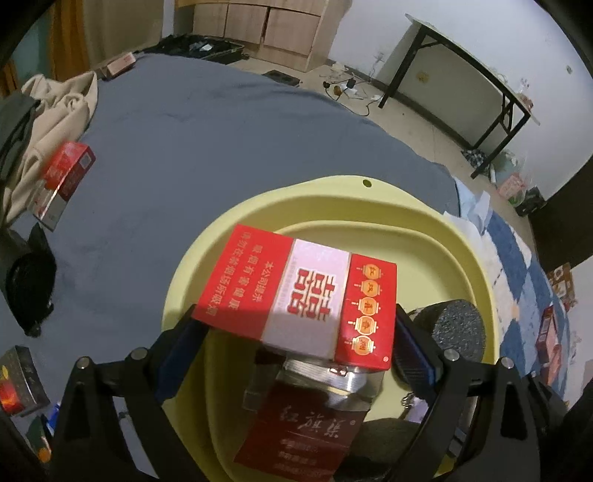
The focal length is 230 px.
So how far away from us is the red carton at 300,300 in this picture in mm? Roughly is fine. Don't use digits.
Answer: ninety-one millimetres
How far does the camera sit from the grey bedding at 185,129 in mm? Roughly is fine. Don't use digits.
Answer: one hundred seventy-eight millimetres
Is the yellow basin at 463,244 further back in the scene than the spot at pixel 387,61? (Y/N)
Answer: N
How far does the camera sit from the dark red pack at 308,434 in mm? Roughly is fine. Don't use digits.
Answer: seventy-seven millimetres
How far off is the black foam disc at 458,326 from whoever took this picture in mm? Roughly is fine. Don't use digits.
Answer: one hundred twelve millimetres
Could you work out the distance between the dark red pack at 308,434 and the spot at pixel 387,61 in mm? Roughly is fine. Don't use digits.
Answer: one thousand nine hundred sixty-six millimetres
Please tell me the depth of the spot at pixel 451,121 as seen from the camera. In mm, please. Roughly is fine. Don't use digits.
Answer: one thousand two hundred eighty-nine millimetres
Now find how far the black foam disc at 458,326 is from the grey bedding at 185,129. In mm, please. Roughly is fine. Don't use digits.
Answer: two hundred seventy-two millimetres
